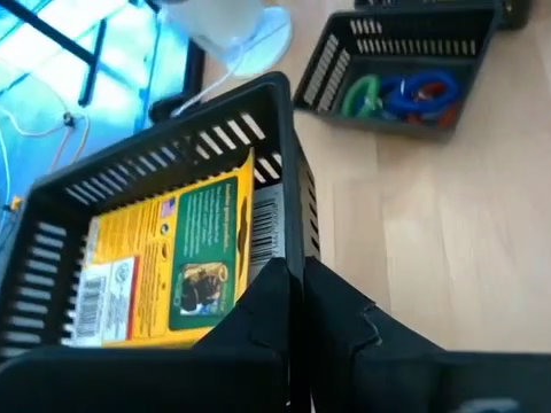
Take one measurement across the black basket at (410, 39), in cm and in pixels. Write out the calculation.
Real size ≈ 14.6 cm
Edges: (320, 41), (475, 73)
Size in the image = √((475 − 320)² + (73 − 41)²) = 158 px
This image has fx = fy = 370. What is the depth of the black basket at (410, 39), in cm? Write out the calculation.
Depth = focal length × real size / size in the image = 370 × 14.6 / 158 = 34.2 cm
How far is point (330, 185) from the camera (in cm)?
37.8
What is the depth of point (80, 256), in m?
0.211
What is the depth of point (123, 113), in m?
2.343
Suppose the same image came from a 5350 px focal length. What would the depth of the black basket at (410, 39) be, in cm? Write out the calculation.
Depth = focal length × real size / size in the image = 5350 × 14.6 / 158 = 494.4 cm
